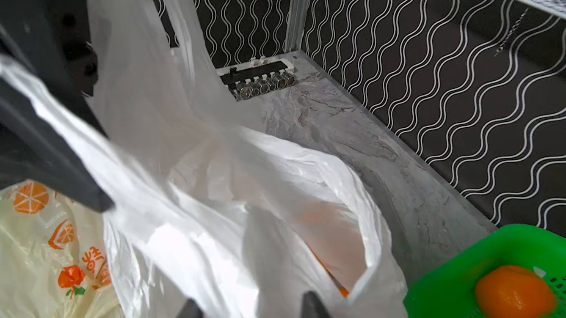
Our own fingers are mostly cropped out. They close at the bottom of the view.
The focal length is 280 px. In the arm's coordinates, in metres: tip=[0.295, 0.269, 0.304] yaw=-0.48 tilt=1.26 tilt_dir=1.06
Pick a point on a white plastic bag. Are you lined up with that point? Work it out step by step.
White plastic bag: at (50, 292)
Going straight down, the gripper lands at: (256, 310)
Gap right in the picture ≈ -0.220 m
Gap up in the picture ≈ 0.095 m
Picture right, in the arm's axes = (cos(yaw), sin(yaw)) = (cos(-0.48), sin(-0.48)) = (0.887, -0.462)
Picture up, in the arm's axes = (-sin(yaw), cos(yaw)) = (0.462, 0.887)
Move = gap right * picture right + gap up * picture up = -0.220 * (0.887, -0.462) + 0.095 * (0.462, 0.887) = (-0.151, 0.186) m
New position = tip + move = (0.295, 0.269) + (-0.151, 0.186) = (0.144, 0.455) m
Length of the move = sqrt((-0.151)^2 + 0.186^2) = 0.240 m
Lined up (within 0.02 m)? 0.240 >= 0.02, so no
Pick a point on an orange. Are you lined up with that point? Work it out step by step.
Orange: at (516, 297)
Going straight down, the gripper lands at: (256, 310)
Gap right in the picture ≈ 0.325 m
Gap up in the picture ≈ 0.095 m
Picture right, in the arm's axes = (cos(yaw), sin(yaw)) = (cos(-0.48), sin(-0.48)) = (0.887, -0.462)
Picture up, in the arm's axes = (-sin(yaw), cos(yaw)) = (0.462, 0.887)
Move = gap right * picture right + gap up * picture up = 0.325 * (0.887, -0.462) + 0.095 * (0.462, 0.887) = (0.332, -0.066) m
New position = tip + move = (0.295, 0.269) + (0.332, -0.066) = (0.627, 0.203) m
Length of the move = sqrt(0.332^2 + (-0.066)^2) = 0.338 m
Lined up (within 0.02 m)? 0.338 >= 0.02, so no
